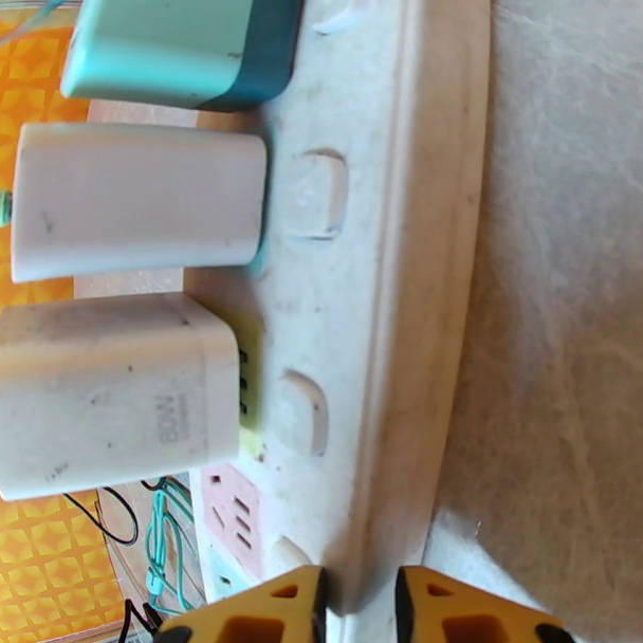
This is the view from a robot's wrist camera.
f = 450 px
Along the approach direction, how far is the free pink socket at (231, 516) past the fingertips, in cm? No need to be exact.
2 cm.
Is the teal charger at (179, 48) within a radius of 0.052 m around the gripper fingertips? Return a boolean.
False
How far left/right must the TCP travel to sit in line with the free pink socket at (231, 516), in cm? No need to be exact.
4 cm left.
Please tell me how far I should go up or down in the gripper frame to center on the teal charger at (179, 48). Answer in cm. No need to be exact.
10 cm up.
